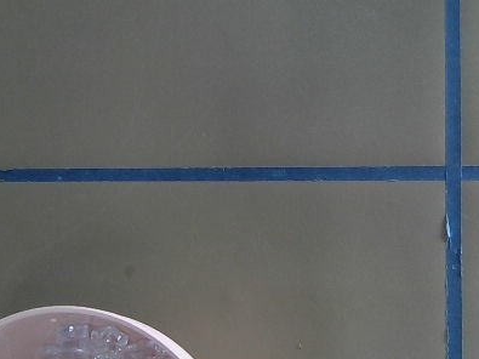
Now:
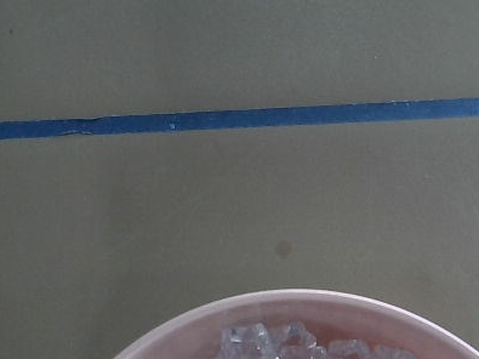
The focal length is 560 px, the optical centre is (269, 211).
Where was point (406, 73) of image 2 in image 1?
[224, 147]
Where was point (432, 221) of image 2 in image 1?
[233, 256]
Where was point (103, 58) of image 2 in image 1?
[16, 127]
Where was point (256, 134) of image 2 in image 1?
[116, 186]
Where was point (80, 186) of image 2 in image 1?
out of view
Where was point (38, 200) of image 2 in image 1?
out of view
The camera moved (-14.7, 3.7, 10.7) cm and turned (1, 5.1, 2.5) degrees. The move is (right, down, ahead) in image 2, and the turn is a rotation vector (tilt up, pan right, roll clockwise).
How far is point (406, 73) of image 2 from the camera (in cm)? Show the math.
Same point in image 1: (224, 147)
Lens distortion: small
Corrected for the turn = (224, 147) rotated by (-1, -5.1, -2.5) degrees = (171, 159)
Shift in x = 171 - 406 = -235 px
Pixels from centre = 171 - 269 = -98 px
Depth = (focal length × move right - pixels from centre × move ahead) / shift = (560 × (-14.7) - (-98) × 10.7) / (-235) = (-8232 - (-1048.6)) / (-235) = -7183.4 / (-235) = 30.6 cm
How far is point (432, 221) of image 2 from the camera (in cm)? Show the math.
Same point in image 1: (233, 256)
Lens distortion: small
Corrected for the turn = (233, 256) rotated by (-1, -5.1, -2.5) degrees = (185, 269)
Shift in x = 185 - 432 = -247 px
Pixels from centre = 185 - 269 = -84 px
Depth = (focal length × move right - pixels from centre × move ahead) / shift = (560 × (-14.7) - (-84) × 10.7) / (-247) = (-8232 - (-898.8)) / (-247) = -7333.2 / (-247) = 29.7 cm
